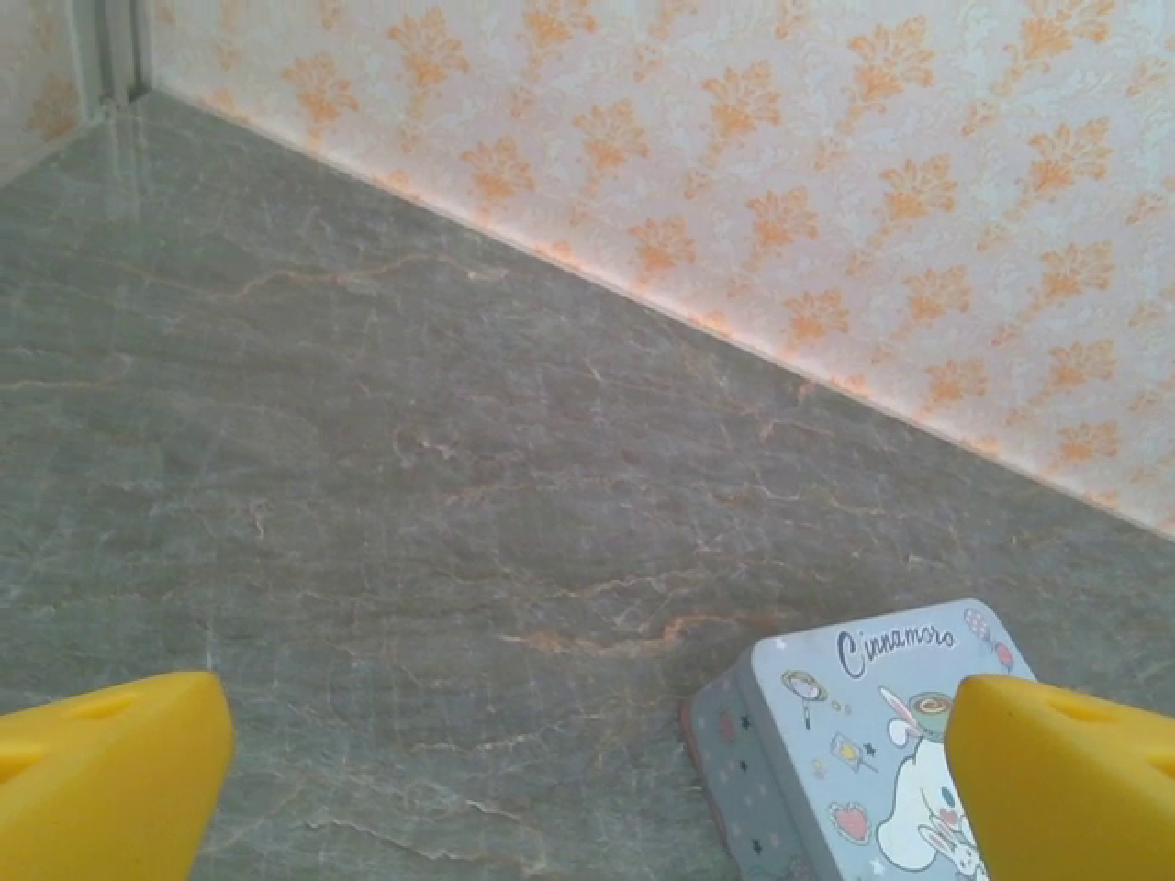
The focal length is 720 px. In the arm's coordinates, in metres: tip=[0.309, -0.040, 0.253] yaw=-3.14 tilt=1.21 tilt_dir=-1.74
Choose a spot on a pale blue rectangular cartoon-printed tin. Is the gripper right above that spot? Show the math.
Pale blue rectangular cartoon-printed tin: at (863, 780)
Spot straight below the gripper: below the image
Offset right in the image ≈ 0.196 m
Offset up in the image ≈ 0.056 m
Image right, in the arm's axes = (cos(yaw), sin(yaw)) = (cos(-3.14), sin(-3.14)) = (-1.000, -0.002)
Image up, in the arm's axes = (-sin(yaw), cos(yaw)) = (0.002, -1.000)
Move = offset right × image right + offset up × image up = 0.196 × (-1.000, -0.002) + 0.056 × (0.002, -1.000) = (-0.196, -0.056) m
New position = tip + move = (0.309, -0.040) + (-0.196, -0.056) = (0.113, -0.096) m
Length of the move = √((-0.196)² + (-0.056)²) = 0.204 m
Lined up (within 0.02 m)? 0.204 ≥ 0.02, so no
